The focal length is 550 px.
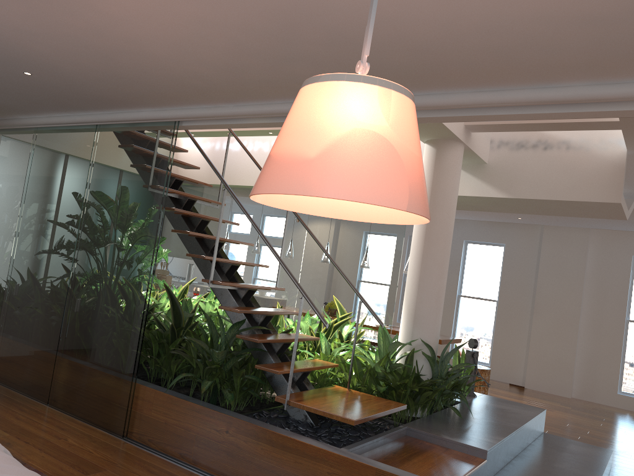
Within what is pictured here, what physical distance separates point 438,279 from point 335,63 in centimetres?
231

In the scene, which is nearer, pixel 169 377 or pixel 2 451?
pixel 2 451

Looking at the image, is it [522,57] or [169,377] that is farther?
[169,377]

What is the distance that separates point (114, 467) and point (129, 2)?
2.63 metres

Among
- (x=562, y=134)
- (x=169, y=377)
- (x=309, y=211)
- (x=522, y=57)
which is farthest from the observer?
(x=562, y=134)

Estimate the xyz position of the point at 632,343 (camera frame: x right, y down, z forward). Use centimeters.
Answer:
(483, 162, 841)

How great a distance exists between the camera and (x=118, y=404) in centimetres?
390

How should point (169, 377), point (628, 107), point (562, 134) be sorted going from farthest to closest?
point (562, 134) > point (169, 377) > point (628, 107)

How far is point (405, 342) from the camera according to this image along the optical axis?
441cm

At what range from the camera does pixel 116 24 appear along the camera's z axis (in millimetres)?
2550

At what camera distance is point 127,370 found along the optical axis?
3902 millimetres

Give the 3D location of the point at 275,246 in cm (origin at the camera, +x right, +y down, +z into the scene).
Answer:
(-49, 11, 645)

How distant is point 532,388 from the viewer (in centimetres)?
889

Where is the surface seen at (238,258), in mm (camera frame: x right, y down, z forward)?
(-959, 246, 6724)

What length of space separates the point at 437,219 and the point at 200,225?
1973 mm

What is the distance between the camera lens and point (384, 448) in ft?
11.4

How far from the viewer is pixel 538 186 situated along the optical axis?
15.8ft

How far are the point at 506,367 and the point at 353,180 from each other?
9.21 meters

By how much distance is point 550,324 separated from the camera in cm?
888

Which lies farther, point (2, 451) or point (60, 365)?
point (60, 365)

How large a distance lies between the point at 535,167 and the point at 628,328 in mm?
5042

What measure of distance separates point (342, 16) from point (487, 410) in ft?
12.7

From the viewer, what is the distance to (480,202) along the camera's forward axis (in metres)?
5.42
